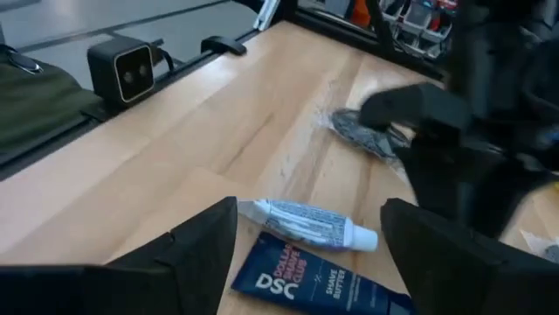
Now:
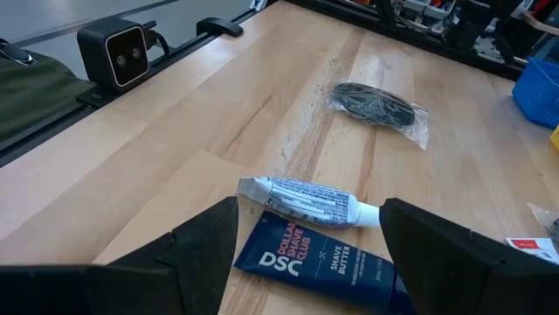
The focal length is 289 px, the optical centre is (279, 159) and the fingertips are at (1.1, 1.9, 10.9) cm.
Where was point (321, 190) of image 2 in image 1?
[319, 213]
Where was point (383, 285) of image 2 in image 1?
[378, 312]
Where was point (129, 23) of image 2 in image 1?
[138, 41]
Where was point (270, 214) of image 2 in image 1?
[267, 235]
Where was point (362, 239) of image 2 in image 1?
[358, 263]
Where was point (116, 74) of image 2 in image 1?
[122, 90]
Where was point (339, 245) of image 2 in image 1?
[334, 269]
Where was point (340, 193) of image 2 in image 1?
[337, 217]
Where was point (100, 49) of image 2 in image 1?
[108, 66]
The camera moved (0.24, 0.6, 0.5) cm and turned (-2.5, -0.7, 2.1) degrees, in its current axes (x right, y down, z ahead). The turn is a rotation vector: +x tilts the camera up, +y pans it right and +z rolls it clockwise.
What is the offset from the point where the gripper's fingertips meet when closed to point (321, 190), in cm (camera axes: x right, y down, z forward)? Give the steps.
Match in image 1: (319, 213)
Lens distortion: small
With the camera's turn undone = (319, 213) rotated by (2.5, 0.7, -2.1) degrees = (324, 199)
Parallax in y = 199 - 190 = 9 px, too small to triangulate
Depth ≈ 18.6 cm
Right of the camera = (x - centre x) · depth / focal length = (321 - 279) · 18.6 / 289 = 2.7 cm
Down from the camera = (y - centre y) · depth / focal length = (190 - 159) · 18.6 / 289 = 2.0 cm
Offset = (right, down, depth) - fingertips = (2.7, 2.0, 18.6) - (1.1, 1.9, 10.9) = (1.6, 0.1, 7.7) cm
Between the fingers? no
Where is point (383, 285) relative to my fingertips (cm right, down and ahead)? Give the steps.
Match in image 1: (378, 312)
Lens distortion: small
With the camera's turn undone = (378, 312) rotated by (2.5, 0.7, -2.1) degrees = (385, 293)
Parallax in y = 293 - 285 = 8 px, too small to triangulate
Depth ≈ 14.4 cm
Right of the camera = (x - centre x) · depth / focal length = (383 - 279) · 14.4 / 289 = 5.2 cm
Down from the camera = (y - centre y) · depth / focal length = (285 - 159) · 14.4 / 289 = 6.3 cm
Offset = (right, down, depth) - fingertips = (5.2, 6.3, 14.4) - (1.1, 1.9, 10.9) = (4.1, 4.4, 3.5) cm
Between the fingers? no
